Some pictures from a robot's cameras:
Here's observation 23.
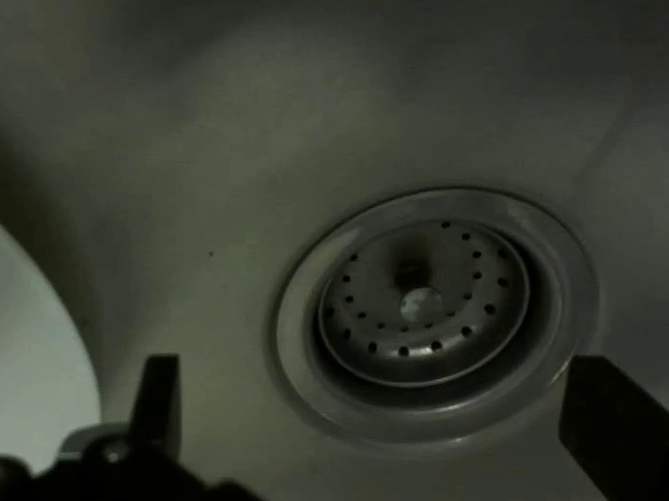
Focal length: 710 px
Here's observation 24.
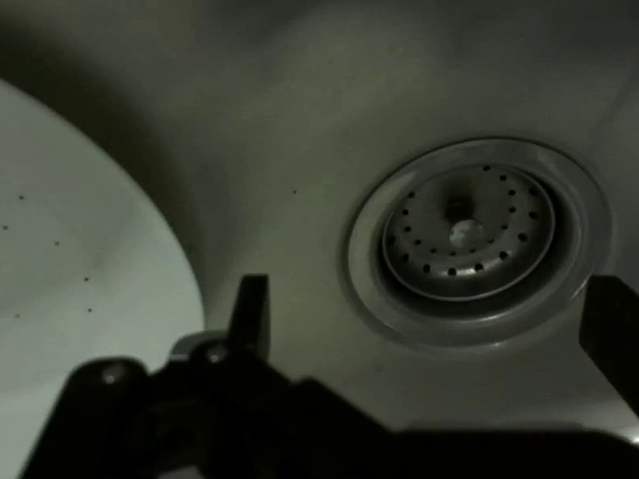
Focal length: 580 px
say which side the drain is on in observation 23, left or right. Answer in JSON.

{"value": "right"}

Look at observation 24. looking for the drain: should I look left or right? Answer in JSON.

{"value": "right"}

